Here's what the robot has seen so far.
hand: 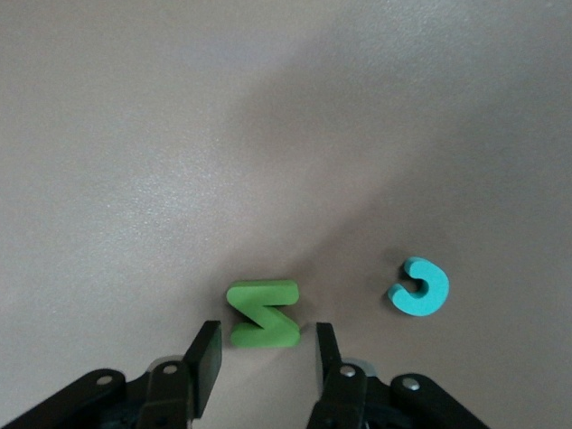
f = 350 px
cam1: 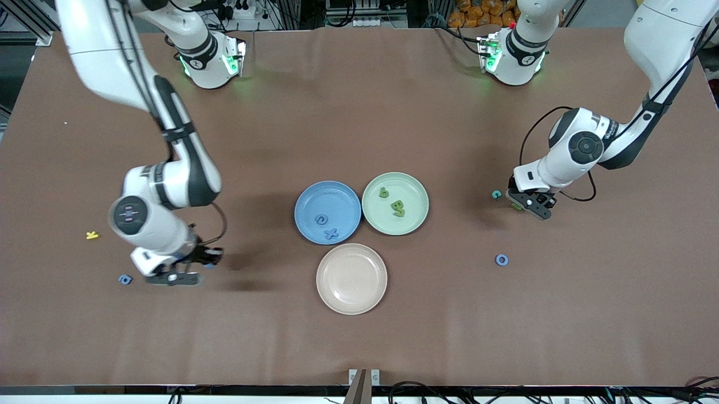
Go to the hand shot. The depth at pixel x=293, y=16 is 14.2 centimetres.
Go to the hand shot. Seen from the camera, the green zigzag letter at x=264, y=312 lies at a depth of 15.4 centimetres.
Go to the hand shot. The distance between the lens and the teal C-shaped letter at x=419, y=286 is 15.8 centimetres.
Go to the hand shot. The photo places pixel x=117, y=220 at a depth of 15.6 centimetres.
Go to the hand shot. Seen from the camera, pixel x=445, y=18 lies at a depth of 14.1 centimetres.
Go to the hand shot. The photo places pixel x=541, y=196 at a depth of 15.2 centimetres.
